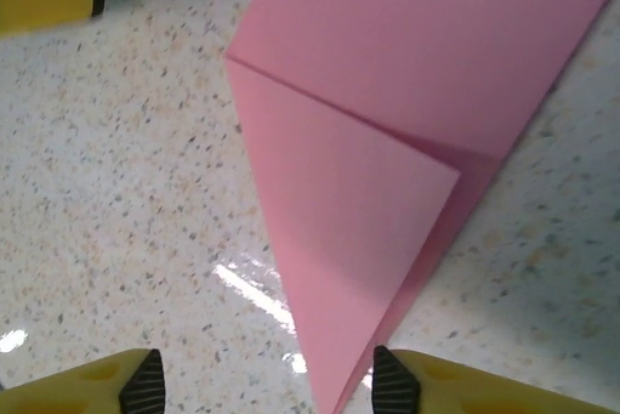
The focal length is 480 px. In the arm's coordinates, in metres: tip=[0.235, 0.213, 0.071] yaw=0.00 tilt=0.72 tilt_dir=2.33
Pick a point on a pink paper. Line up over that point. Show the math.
Pink paper: at (421, 21)
Going straight down, the gripper lands at: (375, 313)
Offset right in the picture ≈ 0.016 m
Offset up in the picture ≈ 0.088 m
Picture right, in the arm's axes = (cos(yaw), sin(yaw)) = (cos(0.00), sin(0.00)) = (1.000, 0.000)
Picture up, in the arm's axes = (-sin(yaw), cos(yaw)) = (0.000, 1.000)
Move = offset right × picture right + offset up × picture up = 0.016 × (1.000, 0.000) + 0.088 × (0.000, 1.000) = (0.016, 0.088) m
Goal = tip + move = (0.235, 0.213) + (0.016, 0.088) = (0.251, 0.301) m
Length of the move = √(0.016² + 0.088²) = 0.089 m
Lined up to begin with (within 0.02 m)? 0.089 ≥ 0.02, so no
